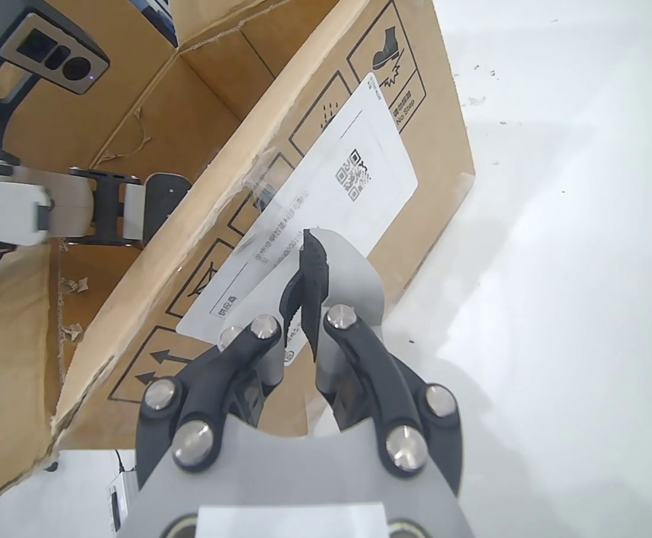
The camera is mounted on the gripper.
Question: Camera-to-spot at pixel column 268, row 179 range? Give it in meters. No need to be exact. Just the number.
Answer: 0.11

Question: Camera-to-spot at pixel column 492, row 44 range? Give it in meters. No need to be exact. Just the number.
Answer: 0.26

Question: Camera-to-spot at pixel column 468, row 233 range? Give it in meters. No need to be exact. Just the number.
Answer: 0.21

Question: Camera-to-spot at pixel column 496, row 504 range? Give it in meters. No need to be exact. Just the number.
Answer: 0.15

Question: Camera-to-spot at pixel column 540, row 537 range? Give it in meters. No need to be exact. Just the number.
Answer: 0.13

